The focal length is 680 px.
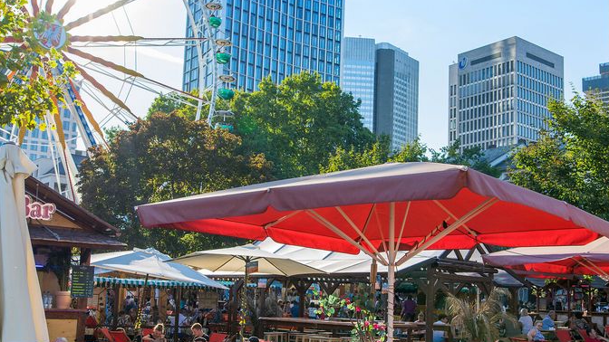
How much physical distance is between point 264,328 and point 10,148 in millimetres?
11176

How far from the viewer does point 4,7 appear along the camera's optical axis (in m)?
12.2

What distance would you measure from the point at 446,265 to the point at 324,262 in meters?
2.49

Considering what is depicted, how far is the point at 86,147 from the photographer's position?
937 inches

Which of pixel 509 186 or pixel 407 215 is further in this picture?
pixel 407 215

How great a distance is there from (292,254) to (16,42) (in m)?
7.70

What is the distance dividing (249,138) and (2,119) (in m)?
27.1

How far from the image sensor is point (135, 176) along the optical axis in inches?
878

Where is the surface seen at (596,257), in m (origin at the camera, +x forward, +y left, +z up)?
(9.02, -3.98, -1.18)

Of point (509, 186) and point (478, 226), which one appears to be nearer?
point (509, 186)

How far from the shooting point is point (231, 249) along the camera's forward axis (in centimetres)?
1378

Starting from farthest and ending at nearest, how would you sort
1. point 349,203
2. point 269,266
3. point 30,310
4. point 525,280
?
point 525,280, point 269,266, point 349,203, point 30,310

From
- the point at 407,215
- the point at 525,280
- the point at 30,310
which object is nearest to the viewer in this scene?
the point at 30,310

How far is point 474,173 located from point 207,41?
68.5 feet

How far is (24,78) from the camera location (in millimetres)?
14077

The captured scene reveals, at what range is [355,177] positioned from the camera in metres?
5.00

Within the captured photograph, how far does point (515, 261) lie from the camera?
10.7 m

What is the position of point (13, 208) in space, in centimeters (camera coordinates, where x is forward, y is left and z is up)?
(429, 179, -24)

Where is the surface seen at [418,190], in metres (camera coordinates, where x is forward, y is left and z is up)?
(4.57, -0.77, -0.13)

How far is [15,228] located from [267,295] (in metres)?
15.2

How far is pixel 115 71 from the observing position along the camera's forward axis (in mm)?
22279

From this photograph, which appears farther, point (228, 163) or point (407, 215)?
point (228, 163)

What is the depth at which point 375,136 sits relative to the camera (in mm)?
47070
